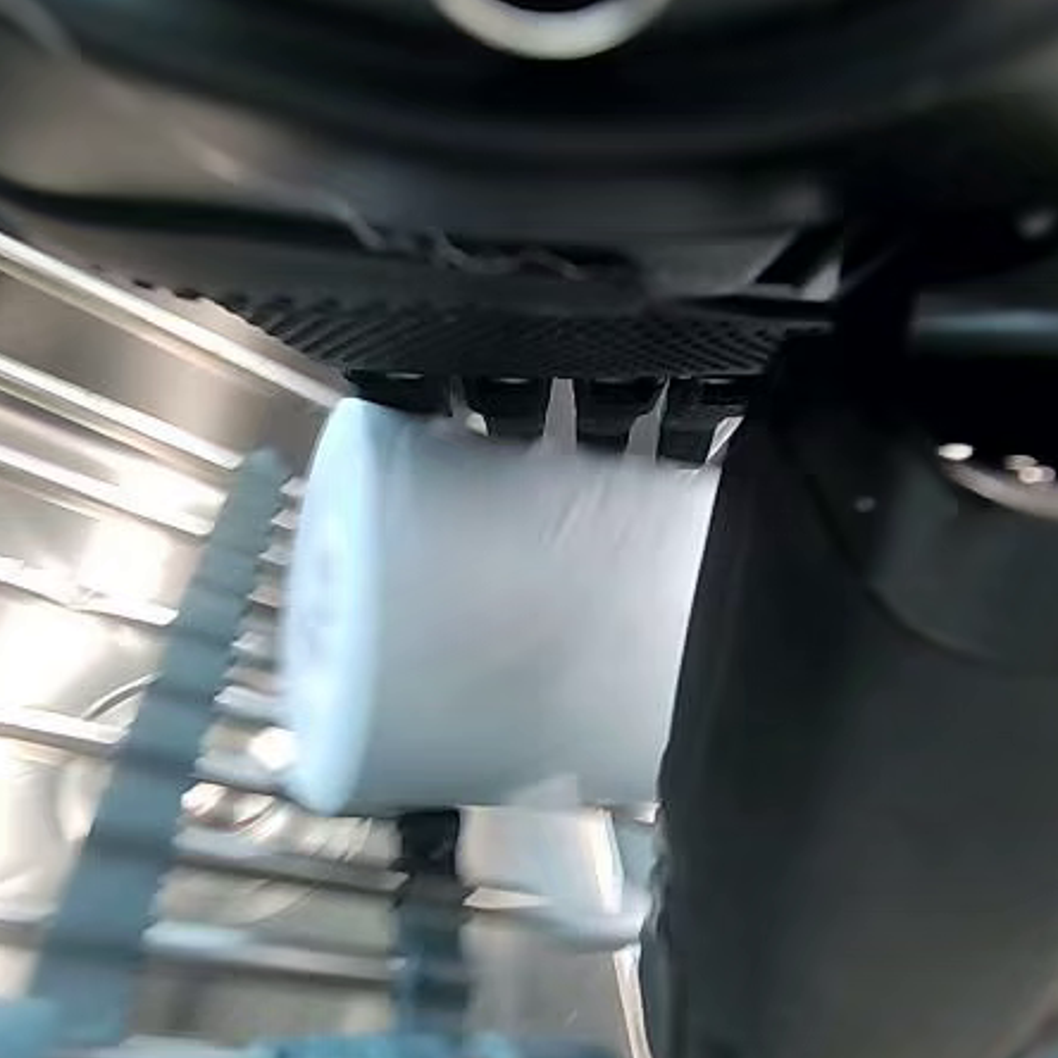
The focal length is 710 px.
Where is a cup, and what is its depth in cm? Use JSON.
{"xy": [492, 630], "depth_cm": 11.0}
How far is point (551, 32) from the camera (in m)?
0.04
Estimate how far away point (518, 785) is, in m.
0.11
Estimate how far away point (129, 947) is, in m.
0.10
